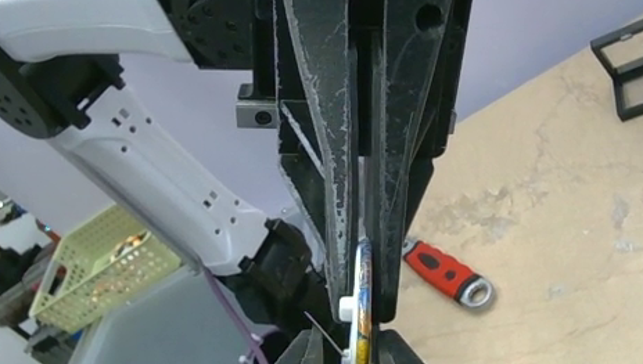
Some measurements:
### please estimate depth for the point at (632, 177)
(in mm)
about 539 mm

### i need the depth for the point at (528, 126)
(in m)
about 0.695 m

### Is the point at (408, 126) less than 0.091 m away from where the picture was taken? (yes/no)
no

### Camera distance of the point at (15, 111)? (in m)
about 0.473 m

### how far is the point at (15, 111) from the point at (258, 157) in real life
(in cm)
about 44.5 cm

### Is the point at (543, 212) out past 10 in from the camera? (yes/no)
yes

